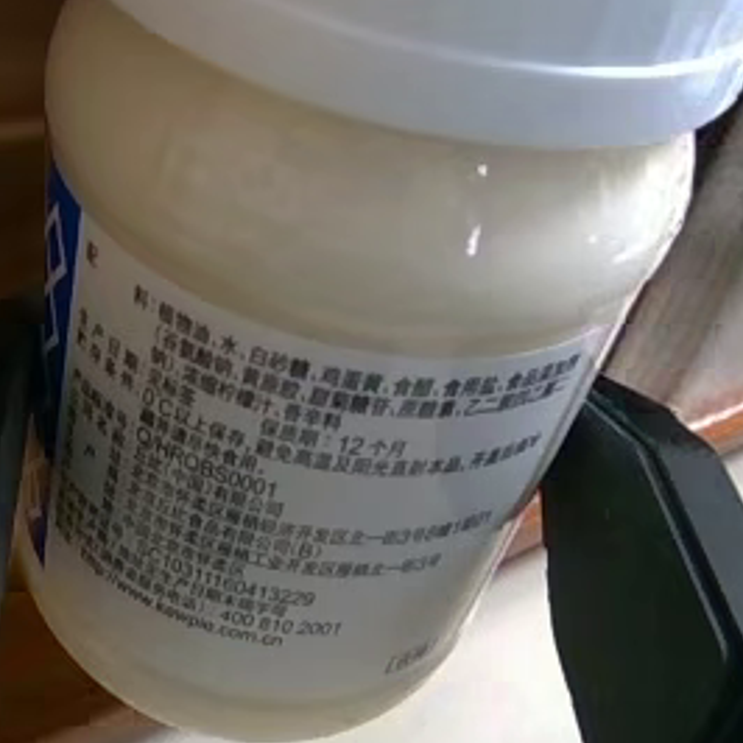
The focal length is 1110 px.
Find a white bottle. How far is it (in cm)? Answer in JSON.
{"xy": [420, 1], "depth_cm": 6.0}
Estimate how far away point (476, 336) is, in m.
0.073
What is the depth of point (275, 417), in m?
0.078
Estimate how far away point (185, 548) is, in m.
0.089
